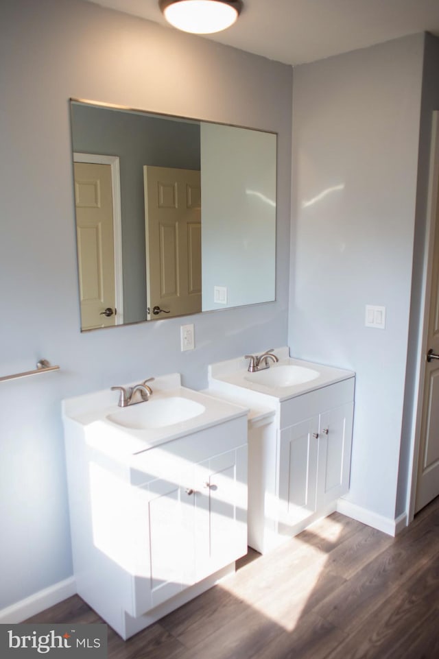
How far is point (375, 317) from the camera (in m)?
2.60
